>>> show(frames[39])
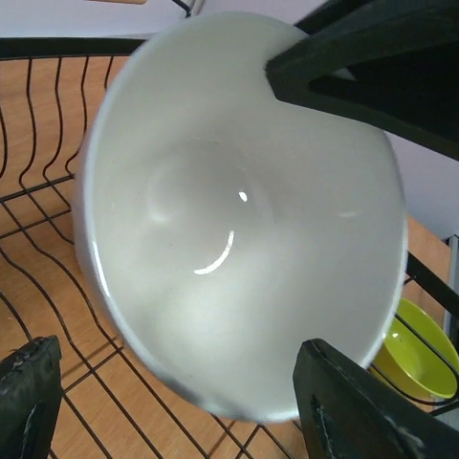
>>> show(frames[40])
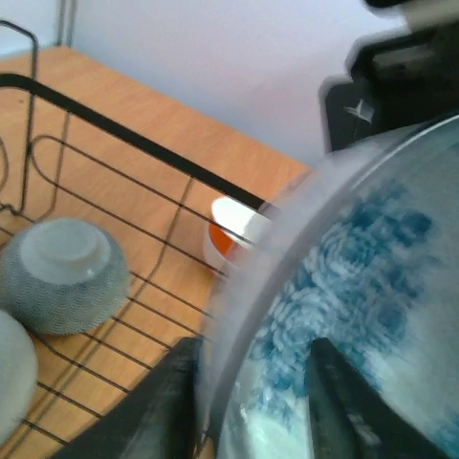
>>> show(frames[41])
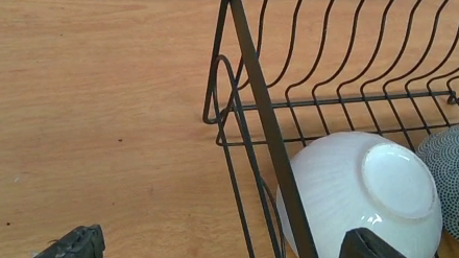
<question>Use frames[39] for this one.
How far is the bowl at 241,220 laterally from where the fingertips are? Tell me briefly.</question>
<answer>About 1.0 inches right.</answer>
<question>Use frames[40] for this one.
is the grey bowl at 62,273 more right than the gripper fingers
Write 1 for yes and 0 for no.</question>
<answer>0</answer>
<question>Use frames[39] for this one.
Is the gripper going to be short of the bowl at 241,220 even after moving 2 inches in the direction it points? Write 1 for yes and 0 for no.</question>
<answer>1</answer>
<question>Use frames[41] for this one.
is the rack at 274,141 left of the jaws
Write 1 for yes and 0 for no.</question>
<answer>0</answer>
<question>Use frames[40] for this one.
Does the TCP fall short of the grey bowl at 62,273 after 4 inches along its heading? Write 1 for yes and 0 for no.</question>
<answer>1</answer>
